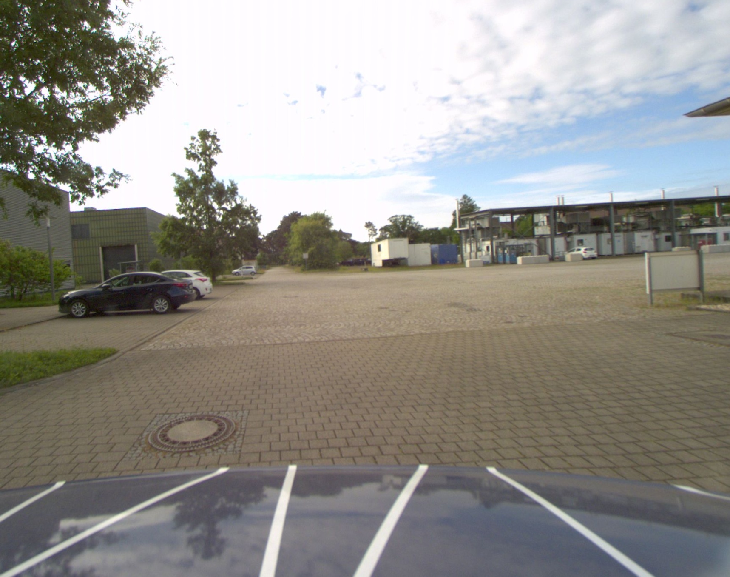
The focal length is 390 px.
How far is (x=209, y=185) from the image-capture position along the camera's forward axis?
29.5 meters

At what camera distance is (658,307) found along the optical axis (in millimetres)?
11482

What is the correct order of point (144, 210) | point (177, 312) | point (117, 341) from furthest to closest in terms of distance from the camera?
point (144, 210) > point (177, 312) > point (117, 341)

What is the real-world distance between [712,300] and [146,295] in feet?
50.0

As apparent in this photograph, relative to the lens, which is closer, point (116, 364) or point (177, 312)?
point (116, 364)

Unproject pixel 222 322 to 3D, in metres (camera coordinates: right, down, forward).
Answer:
(-4.22, 1.00, 10.76)

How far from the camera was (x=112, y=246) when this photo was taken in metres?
47.6

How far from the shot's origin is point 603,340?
25.3 feet

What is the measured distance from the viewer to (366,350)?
23.7 feet

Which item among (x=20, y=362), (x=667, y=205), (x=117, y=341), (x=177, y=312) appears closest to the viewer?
(x=20, y=362)

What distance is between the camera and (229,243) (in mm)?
30585

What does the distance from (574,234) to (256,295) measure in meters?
49.3

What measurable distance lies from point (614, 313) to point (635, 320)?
130cm

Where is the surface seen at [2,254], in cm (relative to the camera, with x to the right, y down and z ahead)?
(-1349, -124, 1210)

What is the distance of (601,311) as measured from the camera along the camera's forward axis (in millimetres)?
11126

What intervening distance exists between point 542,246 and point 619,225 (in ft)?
53.2

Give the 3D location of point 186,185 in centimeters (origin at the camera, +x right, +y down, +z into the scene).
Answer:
(-1482, -849, 2935)

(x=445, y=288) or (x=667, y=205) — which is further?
(x=667, y=205)

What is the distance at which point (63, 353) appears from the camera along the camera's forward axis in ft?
22.4

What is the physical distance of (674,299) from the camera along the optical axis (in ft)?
41.5

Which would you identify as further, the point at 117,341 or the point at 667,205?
the point at 667,205

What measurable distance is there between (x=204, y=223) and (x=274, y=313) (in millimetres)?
20553

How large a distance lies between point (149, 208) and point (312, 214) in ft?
88.9
